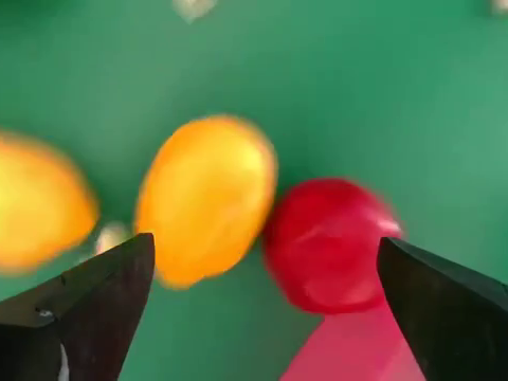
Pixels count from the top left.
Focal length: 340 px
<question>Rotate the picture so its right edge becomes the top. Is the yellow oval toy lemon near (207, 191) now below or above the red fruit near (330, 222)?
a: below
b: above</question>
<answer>a</answer>
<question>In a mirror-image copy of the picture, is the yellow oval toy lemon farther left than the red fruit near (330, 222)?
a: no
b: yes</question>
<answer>a</answer>
